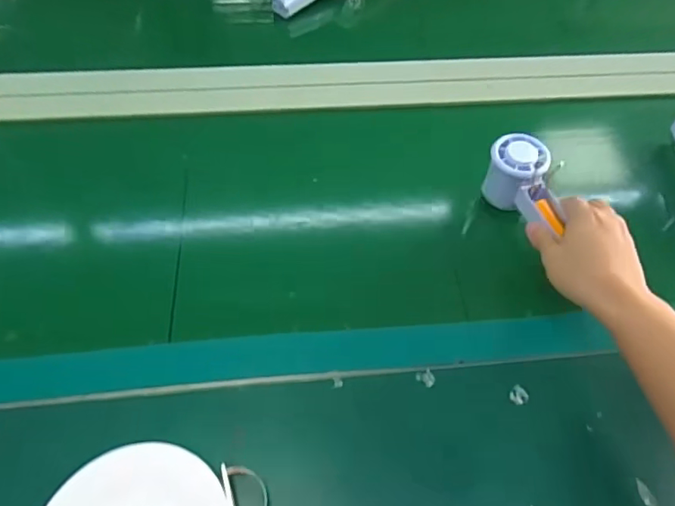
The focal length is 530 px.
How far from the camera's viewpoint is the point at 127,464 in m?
0.400

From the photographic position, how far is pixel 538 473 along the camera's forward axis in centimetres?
43.2

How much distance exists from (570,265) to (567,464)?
165 mm

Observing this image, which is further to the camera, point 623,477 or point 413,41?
point 413,41

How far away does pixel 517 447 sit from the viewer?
1.444ft

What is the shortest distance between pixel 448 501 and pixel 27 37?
1016mm

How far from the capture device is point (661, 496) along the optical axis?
1.306 ft

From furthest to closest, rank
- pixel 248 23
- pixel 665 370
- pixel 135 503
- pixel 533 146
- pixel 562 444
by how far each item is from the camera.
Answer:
pixel 248 23 > pixel 533 146 > pixel 562 444 > pixel 135 503 > pixel 665 370

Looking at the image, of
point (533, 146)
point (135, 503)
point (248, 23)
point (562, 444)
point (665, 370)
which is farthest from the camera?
point (248, 23)

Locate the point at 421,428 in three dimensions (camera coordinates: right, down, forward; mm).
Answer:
(74, 153, 455)

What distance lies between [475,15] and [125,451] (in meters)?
1.258

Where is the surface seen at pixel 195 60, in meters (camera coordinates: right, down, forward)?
(-0.290, -0.397, 1.131)

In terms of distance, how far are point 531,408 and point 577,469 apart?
2.31 inches

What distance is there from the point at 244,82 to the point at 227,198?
436mm

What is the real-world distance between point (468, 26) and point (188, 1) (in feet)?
2.222

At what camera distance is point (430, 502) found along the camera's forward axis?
0.439m

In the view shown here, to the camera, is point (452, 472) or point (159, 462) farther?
point (452, 472)

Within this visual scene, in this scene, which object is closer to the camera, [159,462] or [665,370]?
[665,370]

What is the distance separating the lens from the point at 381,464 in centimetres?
45.1

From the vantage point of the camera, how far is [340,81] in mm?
1261

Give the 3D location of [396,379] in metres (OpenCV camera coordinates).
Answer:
(0.053, 0.112, 0.464)

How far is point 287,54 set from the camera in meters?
1.197

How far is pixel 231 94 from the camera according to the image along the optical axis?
121.8 centimetres
